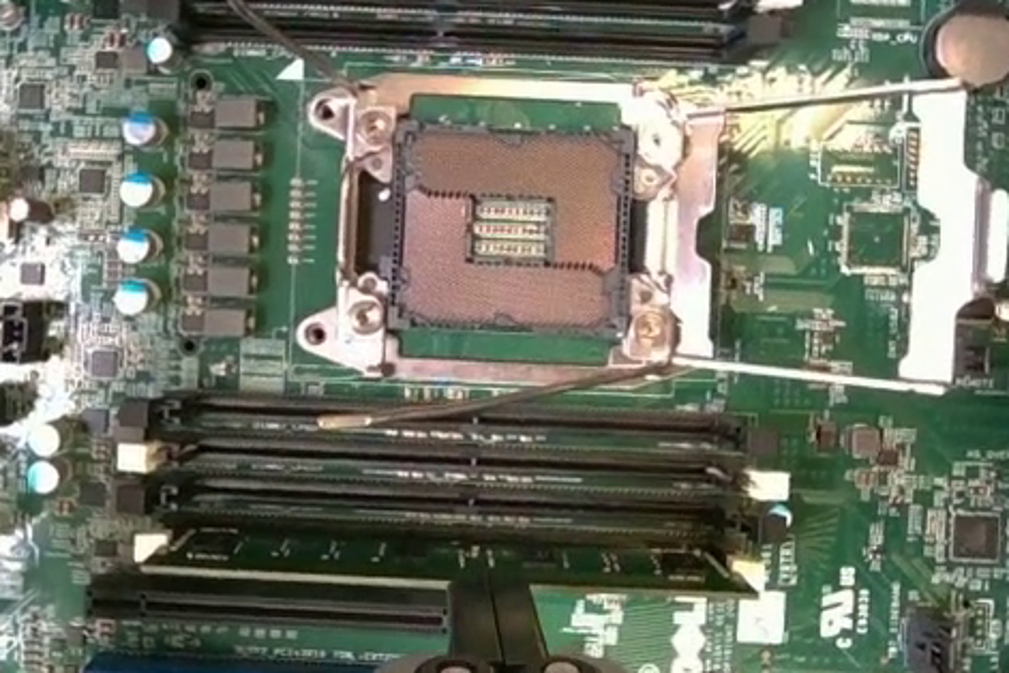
How wide is the open processor socket from the gripper's point of view in mm? A rough figure will do. Number only.

86

how far away is the ram from the camera in this shot
I need it in mm. A rough figure will do. Number only.

195

Depth to the open processor socket, please. I need it in mm. A rough figure will do. Number only.

212

